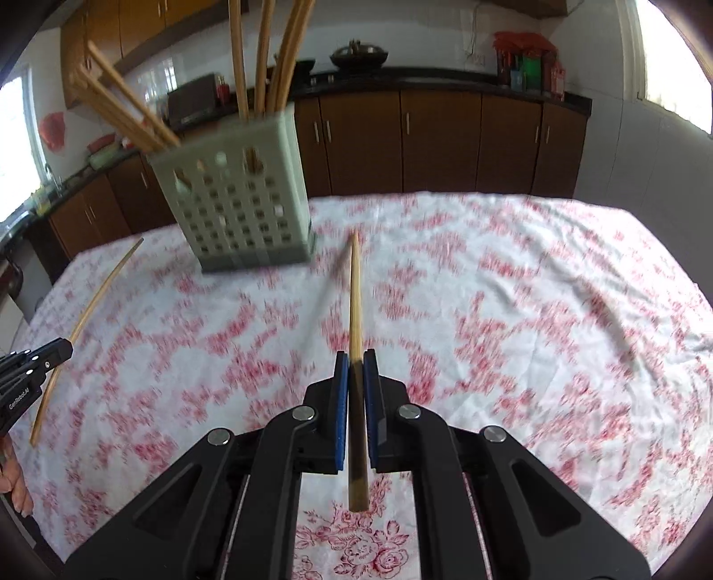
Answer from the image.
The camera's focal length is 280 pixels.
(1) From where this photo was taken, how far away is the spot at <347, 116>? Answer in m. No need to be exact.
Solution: 1.10
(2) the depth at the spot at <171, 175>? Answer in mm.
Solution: 182
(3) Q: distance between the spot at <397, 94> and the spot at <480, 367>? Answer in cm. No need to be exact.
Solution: 128
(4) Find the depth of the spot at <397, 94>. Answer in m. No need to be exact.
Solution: 1.02
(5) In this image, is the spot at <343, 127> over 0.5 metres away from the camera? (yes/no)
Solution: yes
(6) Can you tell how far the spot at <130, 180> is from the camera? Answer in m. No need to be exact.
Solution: 1.21
